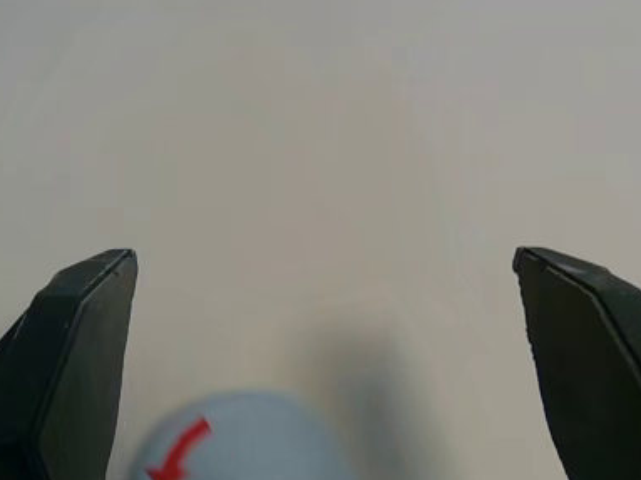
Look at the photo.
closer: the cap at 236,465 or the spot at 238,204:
the cap at 236,465
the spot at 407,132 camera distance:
217 millimetres
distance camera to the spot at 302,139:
217 millimetres
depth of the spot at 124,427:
152 millimetres
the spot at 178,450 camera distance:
140 millimetres
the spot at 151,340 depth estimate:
167 millimetres
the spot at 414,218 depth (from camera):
191 millimetres
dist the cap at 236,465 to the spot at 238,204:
84 millimetres
